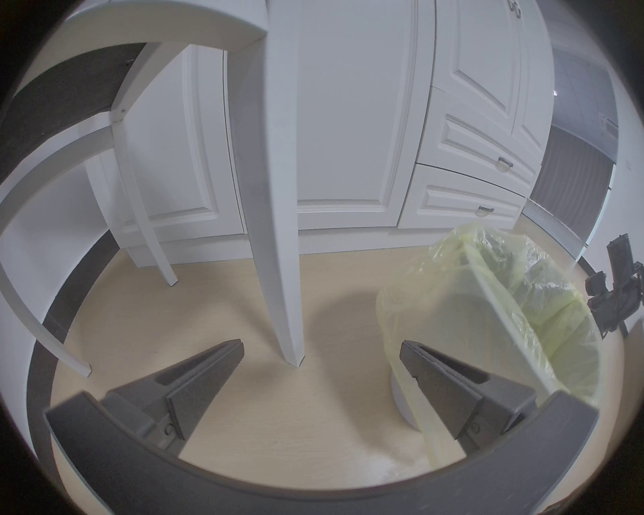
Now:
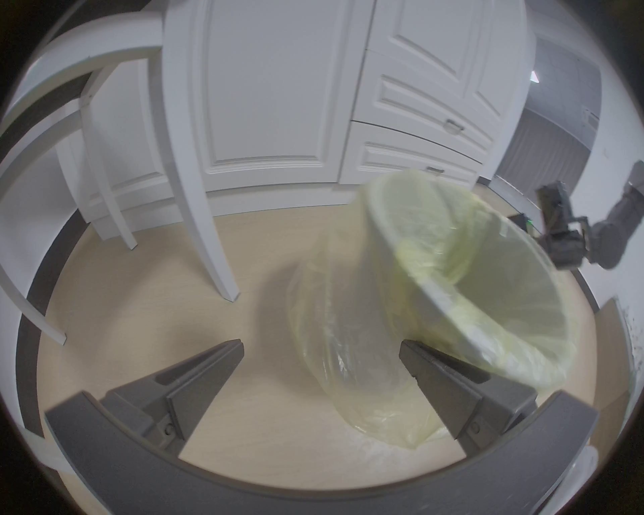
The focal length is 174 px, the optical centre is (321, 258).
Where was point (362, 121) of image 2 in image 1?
[426, 163]
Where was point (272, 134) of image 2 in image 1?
[337, 176]
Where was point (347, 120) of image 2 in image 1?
[413, 163]
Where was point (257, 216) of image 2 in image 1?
[311, 260]
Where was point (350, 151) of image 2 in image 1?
[411, 195]
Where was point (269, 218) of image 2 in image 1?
[325, 263]
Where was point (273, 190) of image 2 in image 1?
[330, 234]
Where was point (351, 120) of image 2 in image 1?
[416, 162]
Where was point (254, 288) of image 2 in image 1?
[320, 350]
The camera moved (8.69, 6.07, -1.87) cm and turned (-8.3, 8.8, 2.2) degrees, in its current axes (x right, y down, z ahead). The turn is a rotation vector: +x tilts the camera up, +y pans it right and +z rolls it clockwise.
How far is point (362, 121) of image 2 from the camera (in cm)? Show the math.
Match in image 1: (426, 163)
Lens distortion: too large to triangulate
Depth by eye ≈ 36.8 cm
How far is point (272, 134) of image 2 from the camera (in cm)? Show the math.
Match in image 1: (337, 176)
Lens distortion: too large to triangulate
Depth by eye ≈ 34.1 cm
